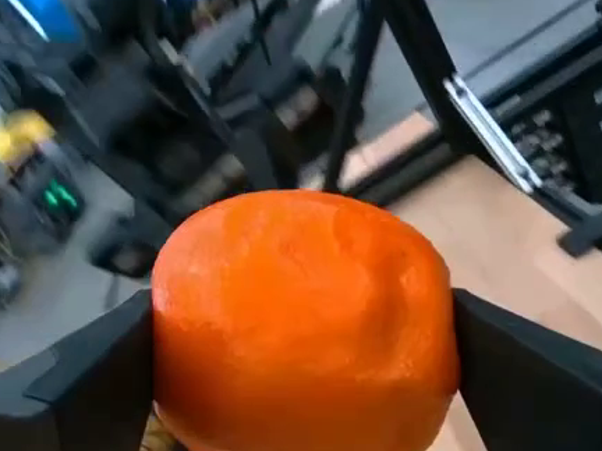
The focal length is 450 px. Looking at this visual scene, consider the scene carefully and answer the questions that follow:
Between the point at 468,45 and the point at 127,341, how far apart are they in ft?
9.24

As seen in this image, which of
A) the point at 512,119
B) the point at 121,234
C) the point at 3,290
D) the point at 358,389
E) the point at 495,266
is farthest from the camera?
the point at 3,290

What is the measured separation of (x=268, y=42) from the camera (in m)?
1.14

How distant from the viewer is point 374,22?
1.547 ft

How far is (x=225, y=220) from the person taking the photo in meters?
0.10

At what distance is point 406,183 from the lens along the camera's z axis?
58.3 centimetres

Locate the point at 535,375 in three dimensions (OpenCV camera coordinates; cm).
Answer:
(3.9, 2.5, 7.7)

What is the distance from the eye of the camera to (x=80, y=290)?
3.34m

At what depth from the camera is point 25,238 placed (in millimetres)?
4190

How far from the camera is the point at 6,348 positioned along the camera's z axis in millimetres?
3382

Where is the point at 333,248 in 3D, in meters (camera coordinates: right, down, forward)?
(0.006, 0.005, 0.091)

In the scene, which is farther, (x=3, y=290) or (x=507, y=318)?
(x=3, y=290)

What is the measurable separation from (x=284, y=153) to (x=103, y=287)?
3.22 m

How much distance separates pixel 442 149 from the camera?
1.919ft

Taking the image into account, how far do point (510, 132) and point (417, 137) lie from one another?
0.12 meters

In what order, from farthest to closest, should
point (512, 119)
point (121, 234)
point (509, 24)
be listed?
point (509, 24)
point (512, 119)
point (121, 234)

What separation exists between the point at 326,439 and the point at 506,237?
424mm

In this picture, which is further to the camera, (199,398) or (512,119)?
(512,119)

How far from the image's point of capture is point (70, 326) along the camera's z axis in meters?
2.98

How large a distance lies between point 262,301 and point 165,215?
192 millimetres

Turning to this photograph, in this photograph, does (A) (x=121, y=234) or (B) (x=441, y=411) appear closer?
(B) (x=441, y=411)

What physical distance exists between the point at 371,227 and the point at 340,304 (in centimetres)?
1.9

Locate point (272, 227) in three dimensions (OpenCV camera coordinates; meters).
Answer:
(-0.006, 0.000, 0.093)
